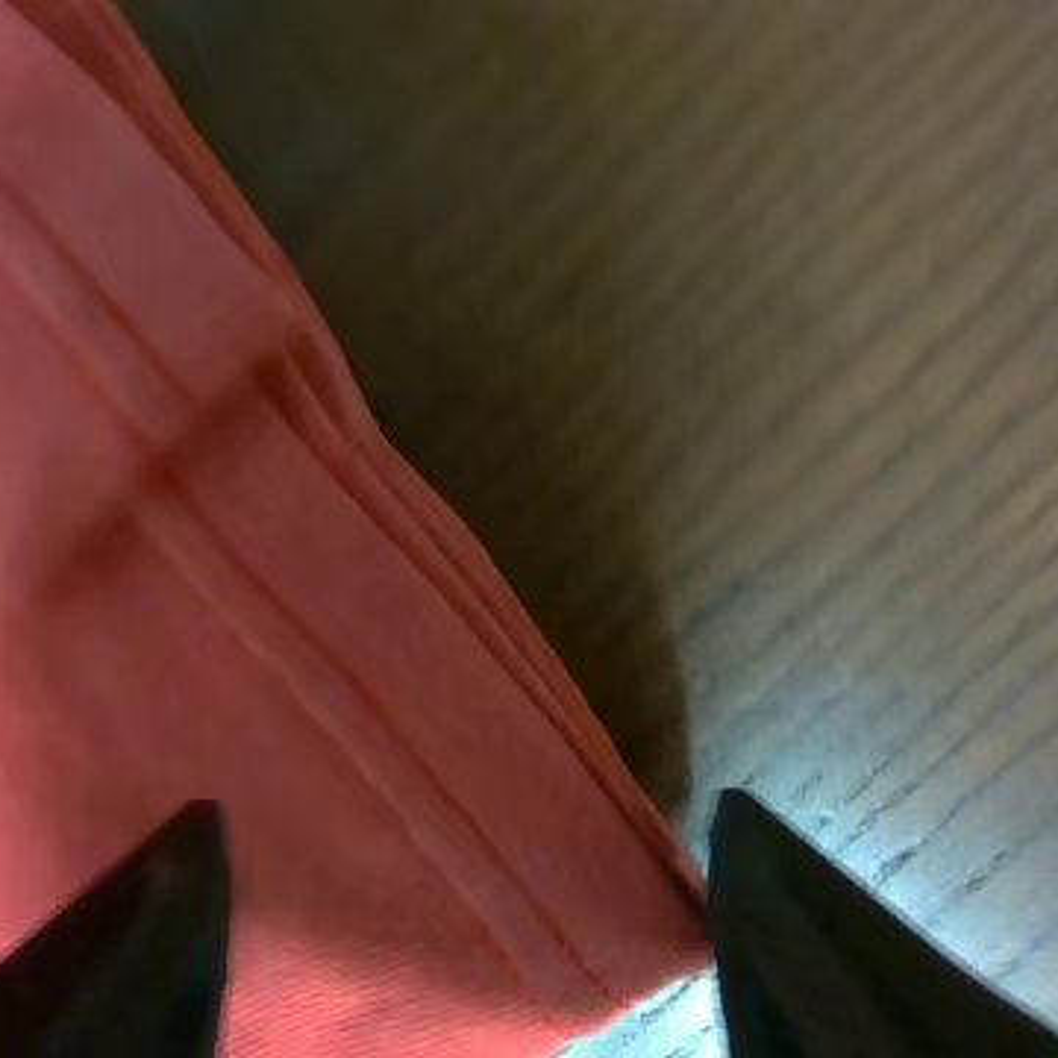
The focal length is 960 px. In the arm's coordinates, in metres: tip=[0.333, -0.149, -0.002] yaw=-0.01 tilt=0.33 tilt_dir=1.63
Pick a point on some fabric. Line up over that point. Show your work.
Fabric: at (10, 574)
Going straight down, the gripper lands at: (462, 841)
Error right in the image ≈ -0.048 m
Error up in the image ≈ 0.029 m
Image right, in the arm's axes = (cos(yaw), sin(yaw)) = (cos(-0.01), sin(-0.01)) = (1.000, -0.010)
Image up, in the arm's axes = (-sin(yaw), cos(yaw)) = (0.010, 1.000)
Move = error right · image right + error up · image up = -0.048 · (1.000, -0.010) + 0.029 · (0.010, 1.000) = (-0.048, 0.029) m
Goal = tip + move = (0.333, -0.149) + (-0.048, 0.029) = (0.285, -0.120) m
Length of the move = √((-0.048)² + 0.029²) = 0.056 m
Lined up before the move (within 0.02 m)? 0.056 ≥ 0.02, so no
